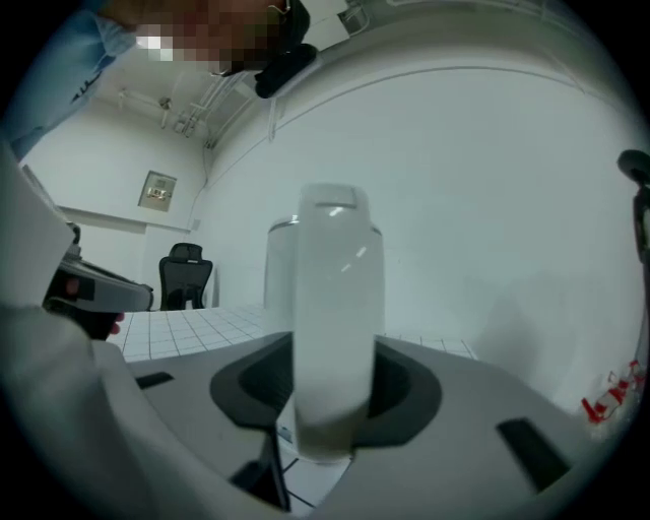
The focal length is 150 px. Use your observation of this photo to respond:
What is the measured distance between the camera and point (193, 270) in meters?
0.897

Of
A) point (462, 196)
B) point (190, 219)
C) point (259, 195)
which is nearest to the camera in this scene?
point (462, 196)

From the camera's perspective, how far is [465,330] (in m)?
0.367

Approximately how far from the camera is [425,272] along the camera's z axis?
17.54 inches

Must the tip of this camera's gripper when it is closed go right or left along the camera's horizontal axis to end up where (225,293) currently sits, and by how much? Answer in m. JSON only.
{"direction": "left", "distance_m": 0.769}

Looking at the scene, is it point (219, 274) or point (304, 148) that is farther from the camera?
point (219, 274)

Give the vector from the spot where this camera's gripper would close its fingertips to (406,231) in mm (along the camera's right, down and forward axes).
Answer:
(266, -151, 370)

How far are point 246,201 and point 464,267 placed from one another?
3.952 feet

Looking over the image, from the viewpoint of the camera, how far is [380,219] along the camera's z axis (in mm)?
523

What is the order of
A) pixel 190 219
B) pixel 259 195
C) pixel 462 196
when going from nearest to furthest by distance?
1. pixel 462 196
2. pixel 259 195
3. pixel 190 219

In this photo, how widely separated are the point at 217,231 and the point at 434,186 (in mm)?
1472

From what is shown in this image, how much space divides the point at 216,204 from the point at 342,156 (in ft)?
4.079

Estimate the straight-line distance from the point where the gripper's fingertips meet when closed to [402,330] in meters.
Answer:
0.476

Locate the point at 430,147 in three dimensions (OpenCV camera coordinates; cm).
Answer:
(36.3, -40.6, 41.9)

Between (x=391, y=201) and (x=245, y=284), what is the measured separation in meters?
0.923

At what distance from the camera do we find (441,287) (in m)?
0.418

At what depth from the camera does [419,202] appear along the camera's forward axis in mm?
452

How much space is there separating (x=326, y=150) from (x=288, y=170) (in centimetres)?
24.4

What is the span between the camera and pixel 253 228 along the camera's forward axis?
876 mm

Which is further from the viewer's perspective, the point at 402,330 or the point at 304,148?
the point at 304,148

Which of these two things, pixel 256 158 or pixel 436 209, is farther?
pixel 256 158

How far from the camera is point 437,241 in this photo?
16.80 inches

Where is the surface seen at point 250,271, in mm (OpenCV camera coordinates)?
(-481, 70, 870)

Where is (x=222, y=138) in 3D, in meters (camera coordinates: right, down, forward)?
(-1.290, -1.477, 1.342)

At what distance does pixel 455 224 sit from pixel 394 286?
283 mm

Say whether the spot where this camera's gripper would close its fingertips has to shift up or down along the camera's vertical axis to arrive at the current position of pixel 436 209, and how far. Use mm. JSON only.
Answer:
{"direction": "up", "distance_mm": 217}

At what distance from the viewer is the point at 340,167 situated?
60.7 cm
